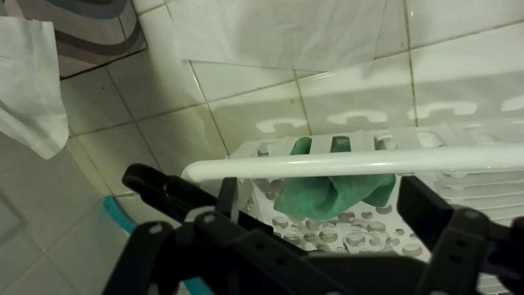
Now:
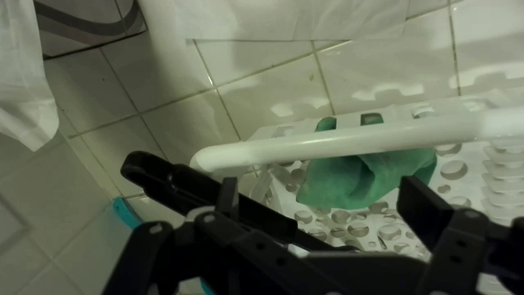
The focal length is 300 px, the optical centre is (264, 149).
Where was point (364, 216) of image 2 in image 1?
[334, 224]
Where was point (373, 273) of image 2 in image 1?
on the gripper
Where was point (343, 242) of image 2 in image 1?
[314, 246]
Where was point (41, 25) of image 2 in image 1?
[59, 50]
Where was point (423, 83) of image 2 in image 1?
[387, 113]
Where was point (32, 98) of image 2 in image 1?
[46, 113]
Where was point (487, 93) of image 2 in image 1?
[439, 125]
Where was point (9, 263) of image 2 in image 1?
[5, 254]
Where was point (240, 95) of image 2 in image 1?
[229, 111]
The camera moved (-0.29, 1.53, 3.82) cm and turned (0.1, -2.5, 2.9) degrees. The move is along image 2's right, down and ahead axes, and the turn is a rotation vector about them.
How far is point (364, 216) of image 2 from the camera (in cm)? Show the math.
Match in image 1: (334, 224)
Lens distortion: small
With the camera's turn undone = (334, 224) rotated by (-0.1, 2.5, -2.9) degrees = (352, 221)
Disparity in x = 352 - 364 = -12 px
Pixels from centre = 352 - 264 = 88 px
Depth = (focal length * move right - pixels from centre * move ahead) / disparity = (300 * (-0.29) - 88 * 3.82) / (-12) = (-87 - 336.16) / (-12) = -423.16 / (-12) = 35.3 cm
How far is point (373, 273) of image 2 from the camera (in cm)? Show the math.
Match in image 1: it moves with the camera, so can't triangulate
Depth: about 8.8 cm
